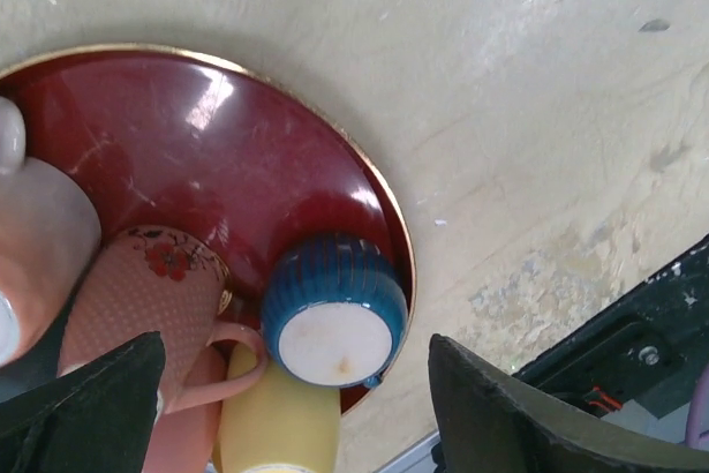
**Swiping the plain pink cup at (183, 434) toward the gripper: left or right, from the camera's view?**
Right

**If you read the photo like a line of English text, does the red plate at (194, 149) come after or before the middle?**
Before

